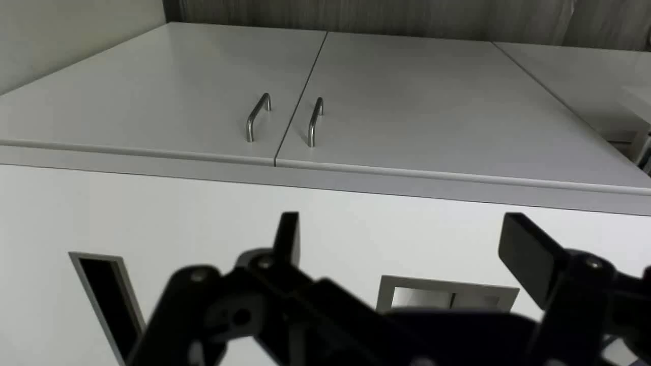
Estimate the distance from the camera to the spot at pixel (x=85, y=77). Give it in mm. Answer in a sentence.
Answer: Looking through the camera, the spot at pixel (x=85, y=77) is about 639 millimeters away.
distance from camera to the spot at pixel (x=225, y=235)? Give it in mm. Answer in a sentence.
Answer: Looking through the camera, the spot at pixel (x=225, y=235) is about 441 millimeters away.
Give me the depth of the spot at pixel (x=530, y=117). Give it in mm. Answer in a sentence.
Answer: The distance between the lens and the spot at pixel (x=530, y=117) is 549 millimeters.
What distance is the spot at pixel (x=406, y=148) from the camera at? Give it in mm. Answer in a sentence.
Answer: The distance from the camera to the spot at pixel (x=406, y=148) is 464 millimeters.
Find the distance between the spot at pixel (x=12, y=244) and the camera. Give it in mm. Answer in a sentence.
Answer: The camera depth at the spot at pixel (x=12, y=244) is 482 millimeters.
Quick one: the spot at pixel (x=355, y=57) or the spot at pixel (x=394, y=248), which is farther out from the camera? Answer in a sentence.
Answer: Measured from the camera, the farther of the spot at pixel (x=394, y=248) and the spot at pixel (x=355, y=57) is the spot at pixel (x=355, y=57).
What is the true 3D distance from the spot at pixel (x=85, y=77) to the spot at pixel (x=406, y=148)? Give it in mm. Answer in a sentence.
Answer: The spot at pixel (x=85, y=77) and the spot at pixel (x=406, y=148) sit about 559 millimeters from each other.
